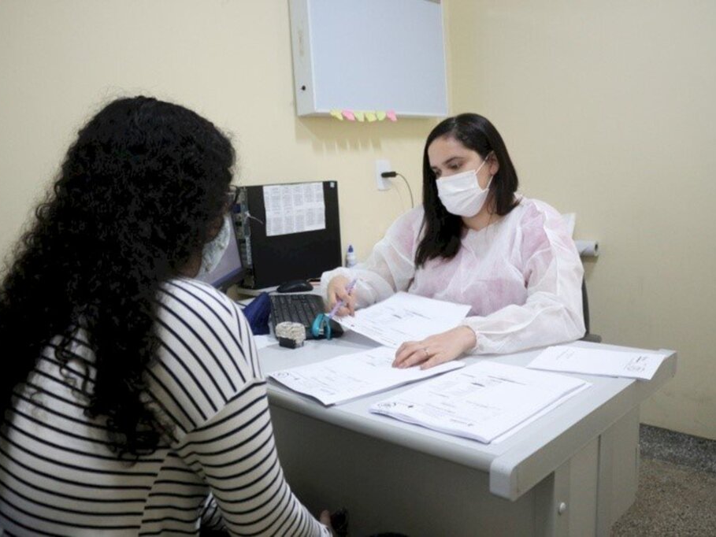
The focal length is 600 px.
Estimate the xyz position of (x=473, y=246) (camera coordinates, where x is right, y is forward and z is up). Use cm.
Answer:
(32, 167, 6)

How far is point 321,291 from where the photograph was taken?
1.75m

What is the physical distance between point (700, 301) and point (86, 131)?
213 centimetres

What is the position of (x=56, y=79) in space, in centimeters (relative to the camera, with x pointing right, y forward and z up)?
(-80, 158, 50)

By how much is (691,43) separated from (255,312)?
1761 millimetres

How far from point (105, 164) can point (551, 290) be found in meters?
1.02

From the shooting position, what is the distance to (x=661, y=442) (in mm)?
2304

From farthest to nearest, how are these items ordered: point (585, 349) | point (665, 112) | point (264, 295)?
point (665, 112) → point (264, 295) → point (585, 349)

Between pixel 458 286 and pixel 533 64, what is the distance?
1314mm

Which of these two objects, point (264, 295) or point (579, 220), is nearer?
point (264, 295)

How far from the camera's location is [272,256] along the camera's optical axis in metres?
2.01

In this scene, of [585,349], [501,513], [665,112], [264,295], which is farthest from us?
[665,112]

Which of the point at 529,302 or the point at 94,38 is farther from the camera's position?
the point at 94,38

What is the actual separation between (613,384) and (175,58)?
153 centimetres

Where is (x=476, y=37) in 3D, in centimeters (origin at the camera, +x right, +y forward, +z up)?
(53, 266, 103)

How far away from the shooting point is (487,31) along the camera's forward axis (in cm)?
261

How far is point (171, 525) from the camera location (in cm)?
84

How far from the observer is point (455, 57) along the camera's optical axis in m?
2.75

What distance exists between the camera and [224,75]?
195 centimetres

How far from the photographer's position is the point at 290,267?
207cm

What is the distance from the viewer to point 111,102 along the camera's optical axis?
32.6 inches

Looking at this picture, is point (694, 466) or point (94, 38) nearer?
point (94, 38)

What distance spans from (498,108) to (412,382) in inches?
73.2
